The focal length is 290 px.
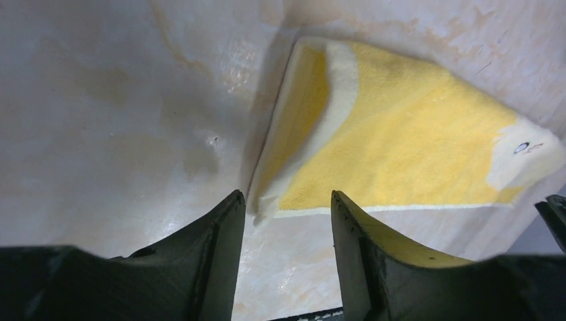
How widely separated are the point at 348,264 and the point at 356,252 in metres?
0.014

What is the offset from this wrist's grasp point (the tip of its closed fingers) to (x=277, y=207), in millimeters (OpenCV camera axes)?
(-7, 12, 43)

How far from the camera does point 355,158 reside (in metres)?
0.201

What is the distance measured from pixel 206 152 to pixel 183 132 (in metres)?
0.017

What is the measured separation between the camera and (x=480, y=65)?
233mm

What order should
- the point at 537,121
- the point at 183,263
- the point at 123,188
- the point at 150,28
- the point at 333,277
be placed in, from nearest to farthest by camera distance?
the point at 183,263 < the point at 150,28 < the point at 123,188 < the point at 333,277 < the point at 537,121

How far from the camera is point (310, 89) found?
143 mm

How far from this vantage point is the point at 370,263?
79 millimetres

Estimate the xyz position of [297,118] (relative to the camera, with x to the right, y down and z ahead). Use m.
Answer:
(0.005, -0.022, 0.152)

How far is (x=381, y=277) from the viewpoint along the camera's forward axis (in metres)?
0.071

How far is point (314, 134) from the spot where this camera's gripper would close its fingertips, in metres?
0.035

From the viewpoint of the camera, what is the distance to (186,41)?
11.8 centimetres

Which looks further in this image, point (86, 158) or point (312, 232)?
point (312, 232)

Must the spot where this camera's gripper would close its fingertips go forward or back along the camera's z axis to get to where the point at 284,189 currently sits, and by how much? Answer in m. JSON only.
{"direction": "forward", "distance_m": 0.029}

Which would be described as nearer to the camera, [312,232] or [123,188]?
[123,188]

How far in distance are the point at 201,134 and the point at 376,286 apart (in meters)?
0.105

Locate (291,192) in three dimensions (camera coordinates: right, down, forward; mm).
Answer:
(2, 21, 188)

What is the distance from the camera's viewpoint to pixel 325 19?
144 millimetres

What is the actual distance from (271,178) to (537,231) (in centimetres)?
82.2

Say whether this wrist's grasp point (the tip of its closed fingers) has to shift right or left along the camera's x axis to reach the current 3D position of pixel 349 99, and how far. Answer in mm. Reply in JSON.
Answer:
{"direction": "right", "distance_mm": 30}

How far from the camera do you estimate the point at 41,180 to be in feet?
0.384

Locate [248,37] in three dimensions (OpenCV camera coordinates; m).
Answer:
(-0.018, -0.056, 0.130)

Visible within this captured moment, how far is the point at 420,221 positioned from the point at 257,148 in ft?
0.818

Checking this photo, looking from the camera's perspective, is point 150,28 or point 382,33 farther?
point 382,33

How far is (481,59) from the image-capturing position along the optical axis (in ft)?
0.753

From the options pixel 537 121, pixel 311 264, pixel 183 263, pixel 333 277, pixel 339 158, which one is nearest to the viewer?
pixel 183 263

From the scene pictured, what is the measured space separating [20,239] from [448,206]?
378 millimetres
